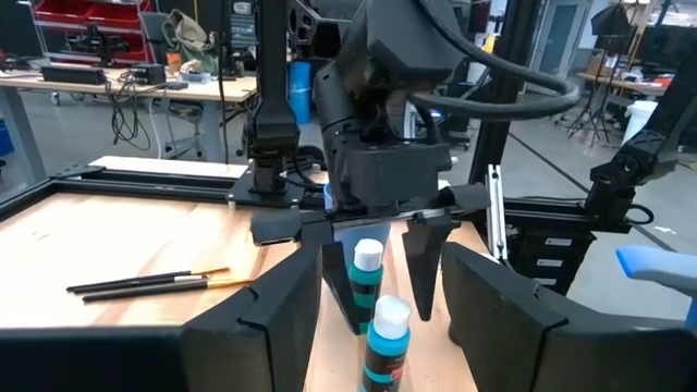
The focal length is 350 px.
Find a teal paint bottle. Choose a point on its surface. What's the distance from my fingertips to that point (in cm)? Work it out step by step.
Where the fingertips would meet: at (384, 260), depth ≈ 11.0 cm
Teal paint bottle: at (388, 330), depth ≈ 26.6 cm
Ahead = object depth - fingertip depth = 26.6 - 11.0 = 15.6 cm
Right of the fingertips ≈ 1.8 cm
Down from the fingertips ≈ 8.0 cm
Straight-line distance = sqrt(ahead^2 + right^2 + down^2) = sqrt(15.6^2 + 1.8^2 + 8.0^2) = 17.6 cm
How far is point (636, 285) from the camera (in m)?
1.84
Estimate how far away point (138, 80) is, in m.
1.85
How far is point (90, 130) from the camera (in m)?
3.31
